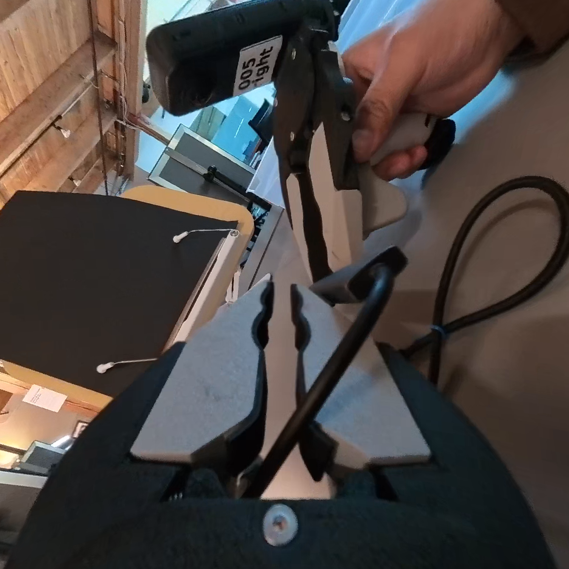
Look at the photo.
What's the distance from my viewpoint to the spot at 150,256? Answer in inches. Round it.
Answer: 17 inches
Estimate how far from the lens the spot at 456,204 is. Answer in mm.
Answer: 199 millimetres
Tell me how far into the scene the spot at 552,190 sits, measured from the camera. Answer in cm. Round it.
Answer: 12 centimetres
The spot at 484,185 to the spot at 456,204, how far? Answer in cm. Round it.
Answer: 2 centimetres
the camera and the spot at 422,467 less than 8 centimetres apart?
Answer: yep
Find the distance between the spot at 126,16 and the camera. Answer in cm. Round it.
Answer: 442 centimetres
